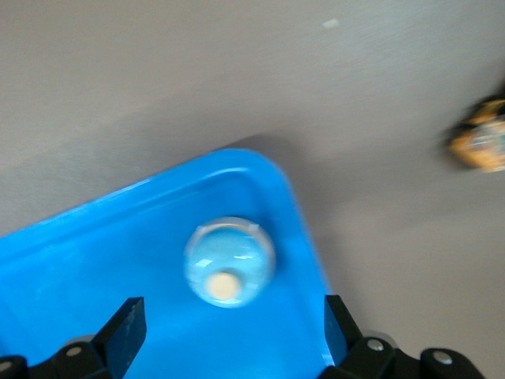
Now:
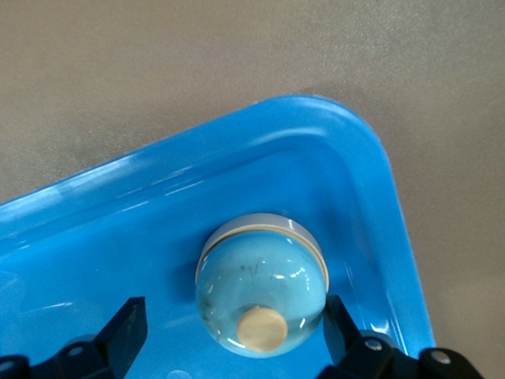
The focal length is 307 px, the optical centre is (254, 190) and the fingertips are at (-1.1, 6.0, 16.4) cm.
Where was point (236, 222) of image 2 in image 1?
[212, 221]
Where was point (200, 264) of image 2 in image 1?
[190, 249]
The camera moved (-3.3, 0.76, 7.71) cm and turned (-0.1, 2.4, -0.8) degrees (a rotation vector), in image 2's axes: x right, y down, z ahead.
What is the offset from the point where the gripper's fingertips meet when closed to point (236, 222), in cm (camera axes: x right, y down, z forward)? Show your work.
In image 1: (212, 221)
Lens distortion: small
With the camera's turn undone = (212, 221) rotated by (0.1, -2.4, 0.8) degrees = (198, 220)
Parallax in x = 198 - 236 = -38 px
Pixels from centre = 198 - 254 = -56 px
Depth = (focal length * move right - pixels from centre * move ahead) / parallax = (307 * (-3.3) - (-56) * 7.71) / (-38) = (-1013.1 - (-431.76)) / (-38) = -581.34 / (-38) = 15.3 cm
Right of the camera = (x - centre x) * depth / focal length = (236 - 254) * 15.3 / 307 = -0.9 cm
Down from the camera = (y - centre y) * depth / focal length = (222 - 190) * 15.3 / 307 = 1.6 cm
From the fingertips = (right, down, depth) - fingertips = (-0.9, 1.6, 15.3) - (-1.1, 6.0, 16.4) = (0.2, -4.4, -1.1) cm
Between the fingers? no
